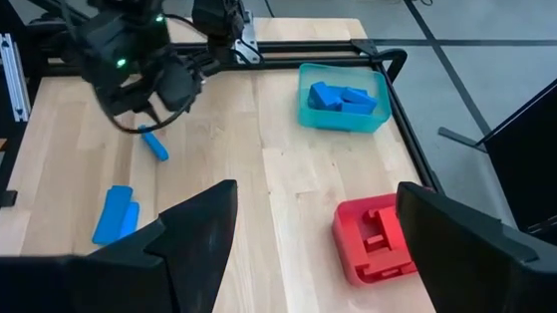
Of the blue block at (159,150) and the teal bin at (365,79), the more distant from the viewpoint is the teal bin.
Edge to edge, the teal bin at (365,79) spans 19.4 cm.
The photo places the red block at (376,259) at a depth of 48.8 cm.
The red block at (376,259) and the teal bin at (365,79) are 41.2 cm apart.
